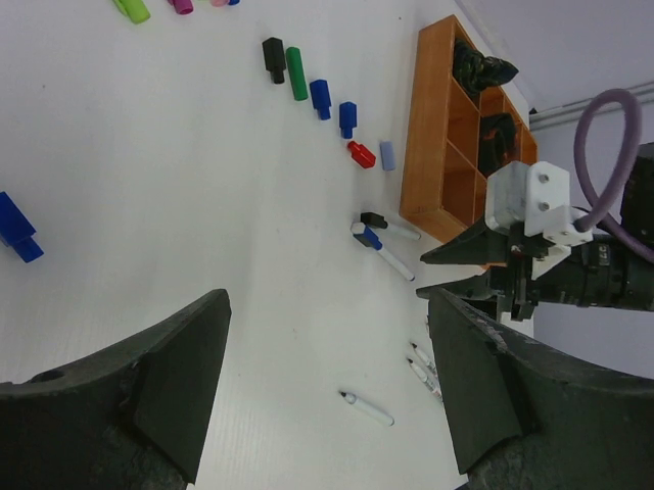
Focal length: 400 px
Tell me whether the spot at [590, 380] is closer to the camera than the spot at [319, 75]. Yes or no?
Yes.
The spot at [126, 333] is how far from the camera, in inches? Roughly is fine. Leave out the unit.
9
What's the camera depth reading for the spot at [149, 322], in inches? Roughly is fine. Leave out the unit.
9
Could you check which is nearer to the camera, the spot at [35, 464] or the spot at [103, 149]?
spot at [35, 464]
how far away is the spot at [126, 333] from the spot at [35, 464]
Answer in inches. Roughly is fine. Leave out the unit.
7
